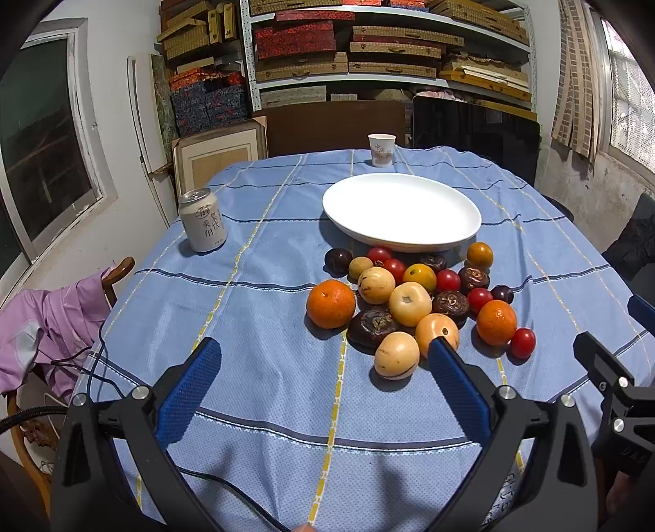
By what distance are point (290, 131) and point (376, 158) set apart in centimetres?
94.0

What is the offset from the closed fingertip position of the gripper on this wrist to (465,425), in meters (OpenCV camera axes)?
(0.049, 0.019, -0.066)

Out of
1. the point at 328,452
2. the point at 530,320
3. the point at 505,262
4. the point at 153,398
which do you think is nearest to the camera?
the point at 153,398

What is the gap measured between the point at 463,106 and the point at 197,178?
5.542 ft

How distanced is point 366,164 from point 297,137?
34.98 inches

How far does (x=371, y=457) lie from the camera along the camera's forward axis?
143 millimetres

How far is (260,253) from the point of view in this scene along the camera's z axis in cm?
35.3

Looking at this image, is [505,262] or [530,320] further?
[505,262]

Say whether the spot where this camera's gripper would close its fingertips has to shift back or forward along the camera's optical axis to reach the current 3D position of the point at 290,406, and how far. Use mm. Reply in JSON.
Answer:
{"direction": "forward", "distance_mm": 51}

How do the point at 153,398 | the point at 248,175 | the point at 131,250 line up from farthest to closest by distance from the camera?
1. the point at 131,250
2. the point at 248,175
3. the point at 153,398

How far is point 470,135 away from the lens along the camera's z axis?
117.7cm

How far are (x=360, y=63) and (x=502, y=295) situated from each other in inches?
57.84

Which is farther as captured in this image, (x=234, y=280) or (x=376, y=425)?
(x=234, y=280)

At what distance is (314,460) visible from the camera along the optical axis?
144mm

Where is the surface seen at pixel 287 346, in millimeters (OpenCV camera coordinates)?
(-35, 73, 232)

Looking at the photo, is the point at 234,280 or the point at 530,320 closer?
the point at 530,320

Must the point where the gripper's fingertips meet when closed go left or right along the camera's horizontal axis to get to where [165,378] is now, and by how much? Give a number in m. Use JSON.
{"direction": "left", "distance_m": 0.057}

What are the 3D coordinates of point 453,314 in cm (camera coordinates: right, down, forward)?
(12.8, 4.4, 22.2)

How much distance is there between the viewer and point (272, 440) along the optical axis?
15.6 centimetres

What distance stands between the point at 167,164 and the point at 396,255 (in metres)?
1.66

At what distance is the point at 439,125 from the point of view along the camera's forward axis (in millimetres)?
1174

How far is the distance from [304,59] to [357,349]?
150.7 cm

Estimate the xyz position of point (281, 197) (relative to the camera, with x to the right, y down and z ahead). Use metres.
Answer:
(-0.087, -0.150, 0.502)

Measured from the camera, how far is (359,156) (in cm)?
69.6

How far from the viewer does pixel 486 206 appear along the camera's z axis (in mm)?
430

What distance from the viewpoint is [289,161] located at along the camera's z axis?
0.72 metres

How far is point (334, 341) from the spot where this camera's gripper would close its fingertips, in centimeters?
10.9
